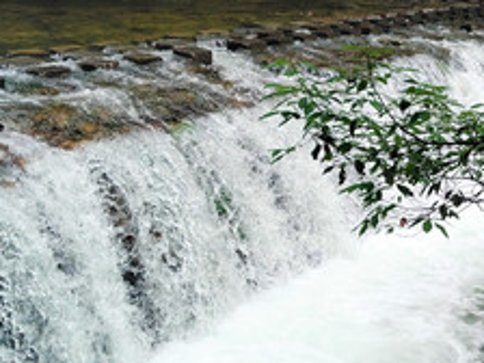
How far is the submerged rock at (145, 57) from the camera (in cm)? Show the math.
Edge pixels: (123, 57), (162, 57)
Actual size: about 34.3 cm
Size in pixels = 162 - 123 = 39 px
Focal length: about 760 px
Depth = focal length * actual size / size in pixels = 760 * 34.3 / 39 = 668.4 cm
